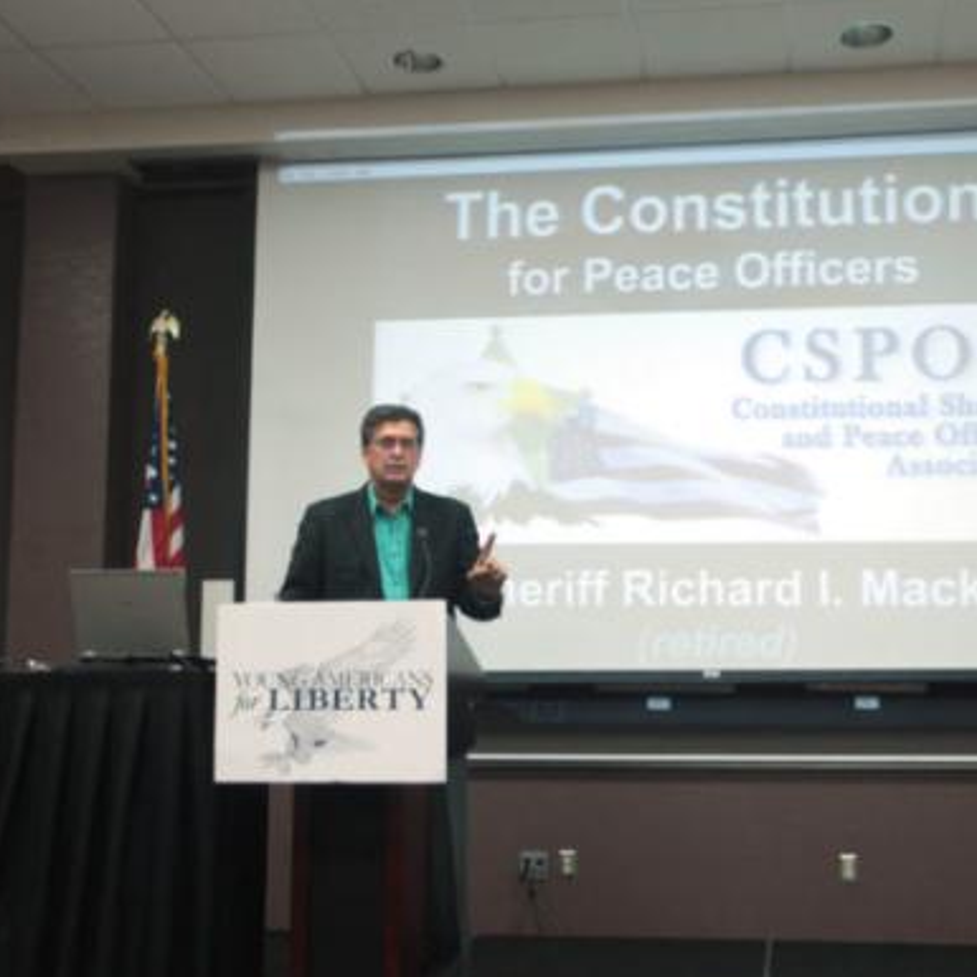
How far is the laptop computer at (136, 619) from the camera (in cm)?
312.3
